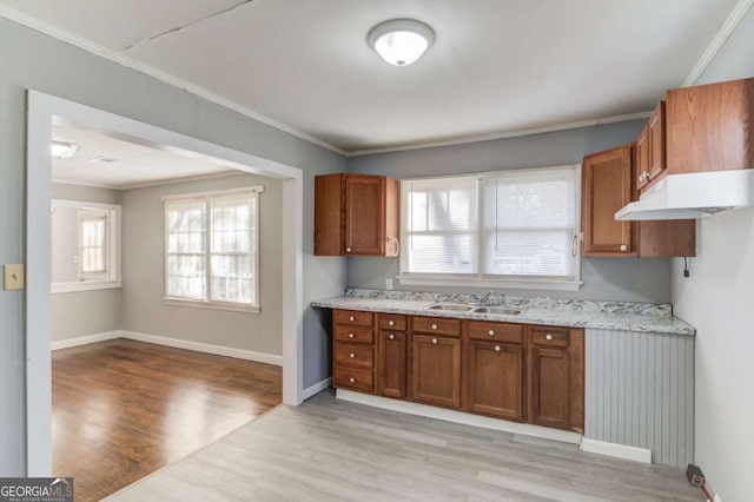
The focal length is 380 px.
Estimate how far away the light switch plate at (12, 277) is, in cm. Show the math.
Edges: (14, 263), (14, 290)
Physical span ~ 12.8 cm
Span in pixels = 290 - 263 = 27 px
Distance = focal length * physical span / span in pixels = 380 * 12.8 / 27 = 180.1 cm
